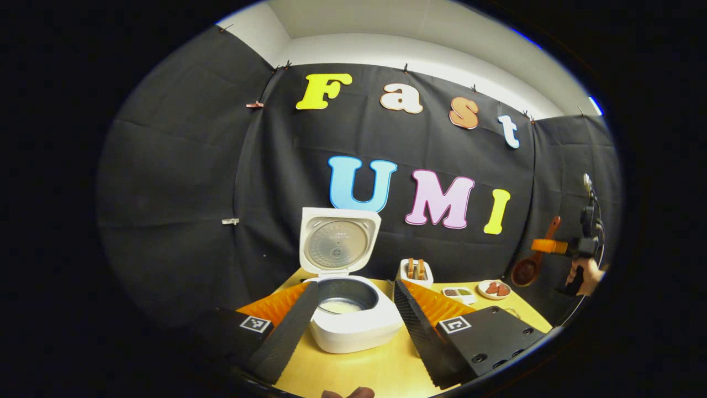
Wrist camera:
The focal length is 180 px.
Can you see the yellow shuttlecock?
no
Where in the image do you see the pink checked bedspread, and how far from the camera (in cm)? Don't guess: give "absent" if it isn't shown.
absent
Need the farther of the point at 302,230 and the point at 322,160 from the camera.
the point at 322,160
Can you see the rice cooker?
yes
